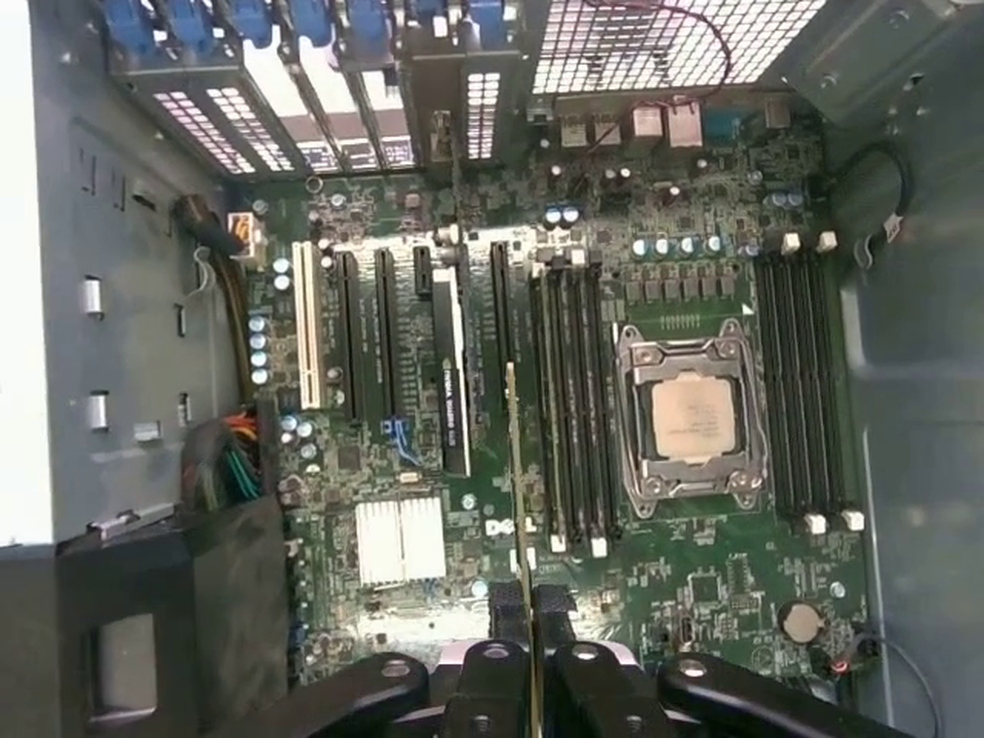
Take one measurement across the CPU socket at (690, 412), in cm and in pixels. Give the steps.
Real size ~ 8.2 cm
Opposite edges: (686, 340), (695, 495)
Size in the image = sqrt((695 - 686)**2 + (495 - 340)**2) = 155 px
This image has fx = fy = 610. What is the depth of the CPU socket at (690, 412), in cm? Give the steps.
Depth = focal length * real size / size in the image = 610 * 8.2 / 155 = 32.3 cm
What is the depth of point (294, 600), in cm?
31.5
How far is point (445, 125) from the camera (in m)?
0.268
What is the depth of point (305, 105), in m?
0.251
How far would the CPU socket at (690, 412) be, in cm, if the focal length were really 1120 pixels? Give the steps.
Depth = focal length * real size / size in the image = 1120 * 8.2 / 155 = 59.3 cm
